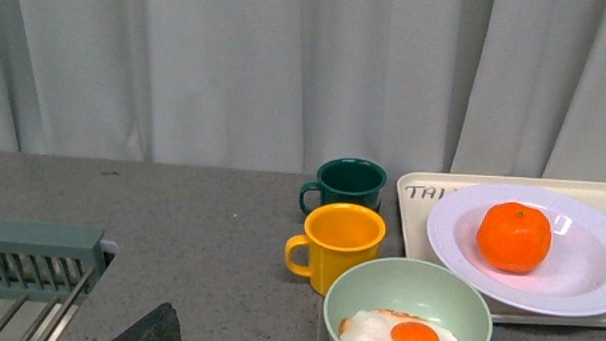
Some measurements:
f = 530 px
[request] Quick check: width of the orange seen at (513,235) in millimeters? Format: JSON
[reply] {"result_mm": 72}
